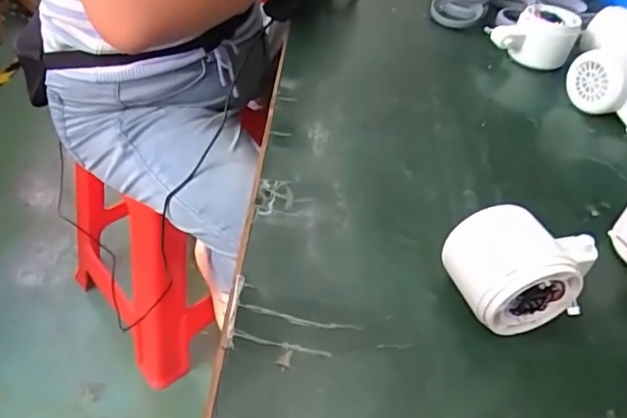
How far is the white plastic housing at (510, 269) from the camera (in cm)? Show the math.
Endpoints: (441, 256), (597, 256)
Actual span ≈ 9.0 cm
Span in pixels = 597 − 441 = 156 px
Focal length ≈ 530 px
Depth = focal length × actual span ÷ span in pixels = 530 × 9.0 ÷ 156 = 30.6 cm
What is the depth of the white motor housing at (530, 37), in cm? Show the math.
Endpoints: (489, 33), (581, 33)
Actual span ≈ 9.8 cm
Span in pixels = 581 − 489 = 92 px
Depth = focal length × actual span ÷ span in pixels = 530 × 9.8 ÷ 92 = 56.5 cm
